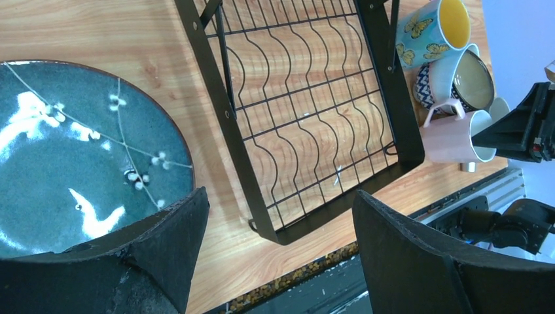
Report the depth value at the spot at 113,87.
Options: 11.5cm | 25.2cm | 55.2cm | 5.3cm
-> 25.2cm
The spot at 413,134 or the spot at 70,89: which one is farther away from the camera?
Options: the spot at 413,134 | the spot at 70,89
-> the spot at 413,134
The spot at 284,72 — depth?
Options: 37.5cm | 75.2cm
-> 37.5cm
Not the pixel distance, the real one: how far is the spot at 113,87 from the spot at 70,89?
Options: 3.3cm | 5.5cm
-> 3.3cm
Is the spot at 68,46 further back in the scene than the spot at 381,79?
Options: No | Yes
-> No
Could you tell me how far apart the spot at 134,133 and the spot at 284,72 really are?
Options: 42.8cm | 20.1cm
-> 20.1cm
